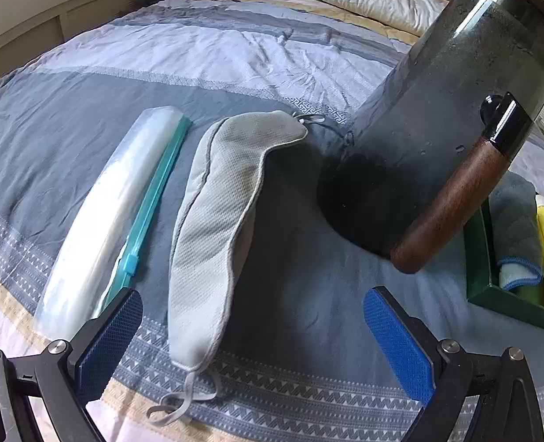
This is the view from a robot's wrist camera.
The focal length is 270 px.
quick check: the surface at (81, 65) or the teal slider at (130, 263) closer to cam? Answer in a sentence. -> The teal slider at (130, 263) is closer.
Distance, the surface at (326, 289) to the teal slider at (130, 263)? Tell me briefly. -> Looks like 5.5 inches.
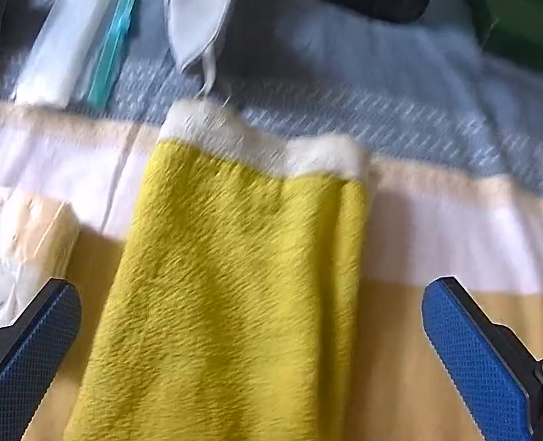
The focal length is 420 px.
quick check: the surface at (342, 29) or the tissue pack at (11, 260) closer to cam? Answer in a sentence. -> The tissue pack at (11, 260) is closer.
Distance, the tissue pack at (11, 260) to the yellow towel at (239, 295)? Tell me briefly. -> Looks like 3.8 inches.
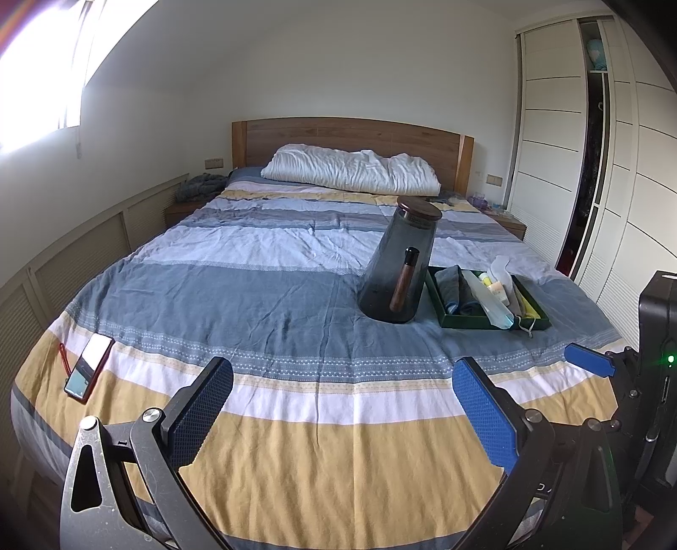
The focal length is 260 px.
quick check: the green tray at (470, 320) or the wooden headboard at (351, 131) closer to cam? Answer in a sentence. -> The green tray is closer.
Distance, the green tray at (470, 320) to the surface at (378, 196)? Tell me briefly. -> Looks like 41.2 inches.
